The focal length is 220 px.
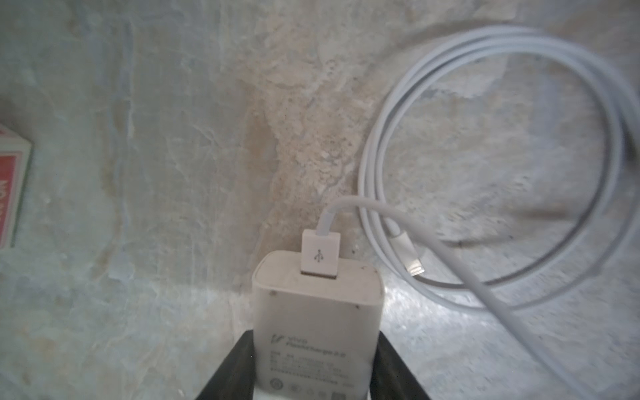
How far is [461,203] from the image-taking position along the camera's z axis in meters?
0.096

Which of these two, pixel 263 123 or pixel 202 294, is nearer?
pixel 263 123

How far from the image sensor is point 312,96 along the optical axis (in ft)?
0.298

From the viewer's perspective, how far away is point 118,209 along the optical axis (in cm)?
10.8

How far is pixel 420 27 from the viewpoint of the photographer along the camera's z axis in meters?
0.082

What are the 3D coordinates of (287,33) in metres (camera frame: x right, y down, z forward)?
(-0.009, -0.063, 0.086)

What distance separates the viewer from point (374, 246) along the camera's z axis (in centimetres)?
10.1

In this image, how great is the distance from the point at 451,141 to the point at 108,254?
6.65 inches

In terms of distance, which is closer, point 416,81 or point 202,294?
point 416,81

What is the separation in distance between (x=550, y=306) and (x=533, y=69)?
0.319 feet

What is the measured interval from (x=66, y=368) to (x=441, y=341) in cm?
22.0

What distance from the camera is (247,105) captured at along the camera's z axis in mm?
93

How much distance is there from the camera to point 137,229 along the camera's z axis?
4.33 inches

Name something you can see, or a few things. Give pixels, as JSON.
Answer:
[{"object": "white plug", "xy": [316, 312]}]

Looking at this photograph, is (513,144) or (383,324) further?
(383,324)

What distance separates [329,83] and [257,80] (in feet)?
0.095

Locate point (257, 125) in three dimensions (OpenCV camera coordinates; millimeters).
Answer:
(-23, -33, 95)

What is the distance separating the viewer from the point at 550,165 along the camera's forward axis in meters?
0.090
